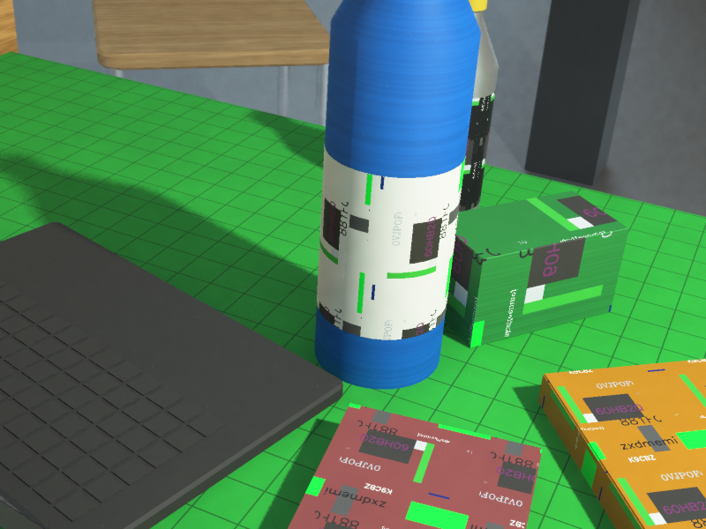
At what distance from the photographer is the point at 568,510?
57.2cm

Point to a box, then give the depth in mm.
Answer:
(531,266), 697 mm

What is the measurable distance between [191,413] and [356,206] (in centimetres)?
16.2

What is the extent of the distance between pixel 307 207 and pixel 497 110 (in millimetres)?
2100

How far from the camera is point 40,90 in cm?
108.9

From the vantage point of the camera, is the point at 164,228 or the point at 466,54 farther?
the point at 164,228

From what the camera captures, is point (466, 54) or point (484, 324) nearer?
point (466, 54)

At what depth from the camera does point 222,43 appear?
1.824 m

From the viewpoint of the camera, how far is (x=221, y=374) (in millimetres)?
645

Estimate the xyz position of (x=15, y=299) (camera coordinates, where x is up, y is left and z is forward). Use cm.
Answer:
(-2.5, 23.9, 70.5)

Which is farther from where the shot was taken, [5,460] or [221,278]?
[221,278]

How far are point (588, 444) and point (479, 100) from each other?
330mm

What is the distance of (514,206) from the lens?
29.29 inches

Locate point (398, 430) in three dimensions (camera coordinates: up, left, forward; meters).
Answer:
(-0.098, -0.027, 0.588)

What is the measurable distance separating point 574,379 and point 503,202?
11.91 inches

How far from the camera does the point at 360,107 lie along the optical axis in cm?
56.9

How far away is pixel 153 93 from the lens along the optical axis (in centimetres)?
110.3

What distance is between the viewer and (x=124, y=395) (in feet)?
2.030
